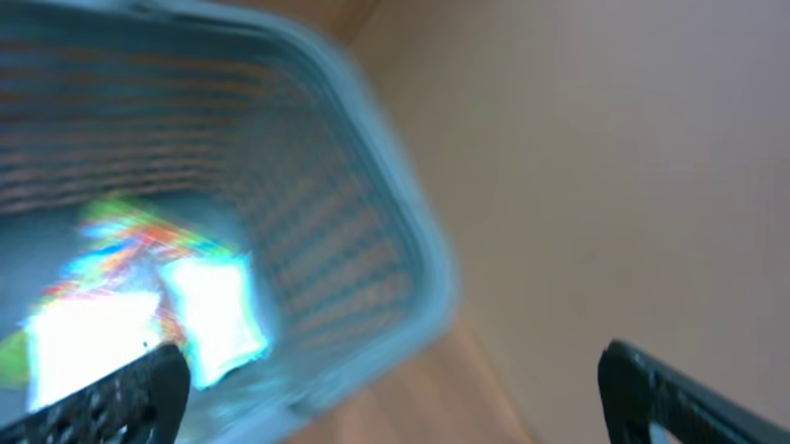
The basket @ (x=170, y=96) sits 347 mm from the gripper's fingertips.
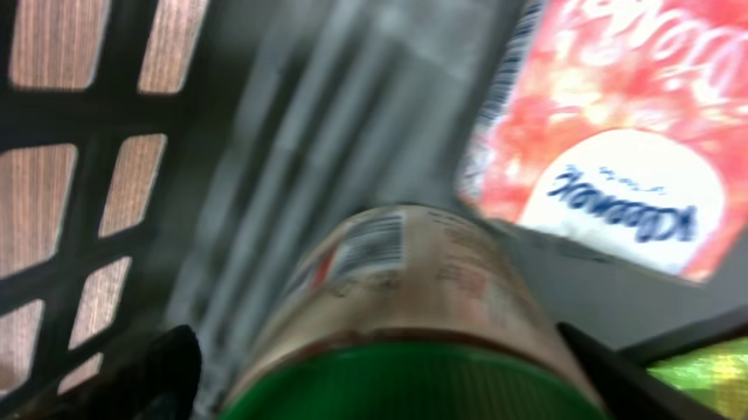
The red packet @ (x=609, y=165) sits 67 mm from the gripper's fingertips.
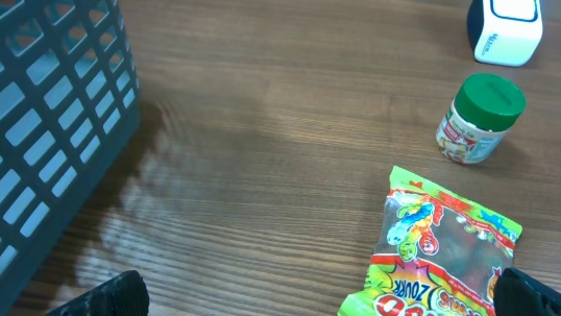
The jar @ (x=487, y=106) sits 307 mm from the gripper's fingertips.
